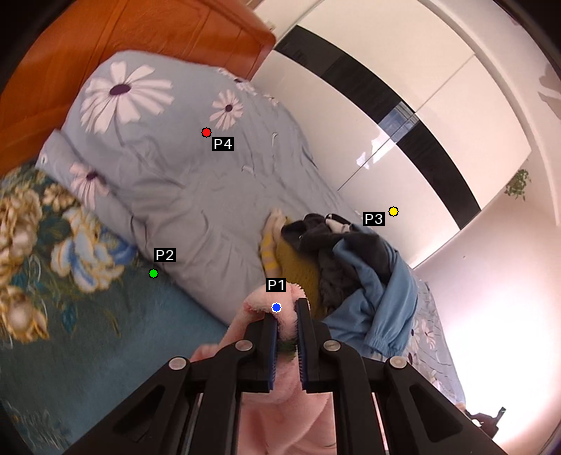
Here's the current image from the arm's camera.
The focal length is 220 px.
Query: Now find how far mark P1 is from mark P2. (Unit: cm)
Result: 36.2 centimeters
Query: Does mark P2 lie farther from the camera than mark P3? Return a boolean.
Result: false
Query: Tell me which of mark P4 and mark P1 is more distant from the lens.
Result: mark P4
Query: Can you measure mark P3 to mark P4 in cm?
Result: 152.1 centimeters
